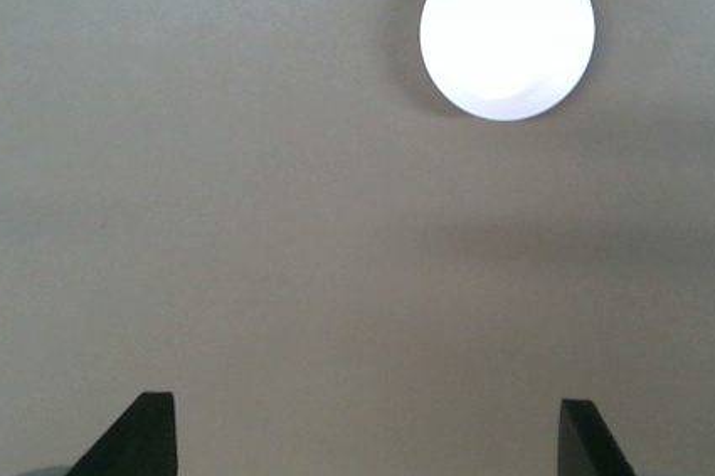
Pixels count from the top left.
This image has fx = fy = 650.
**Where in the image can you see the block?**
This photo doesn't show any block.

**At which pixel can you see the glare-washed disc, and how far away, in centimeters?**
(505, 31), 49.0 cm

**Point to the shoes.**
The camera can't see the shoes from here.

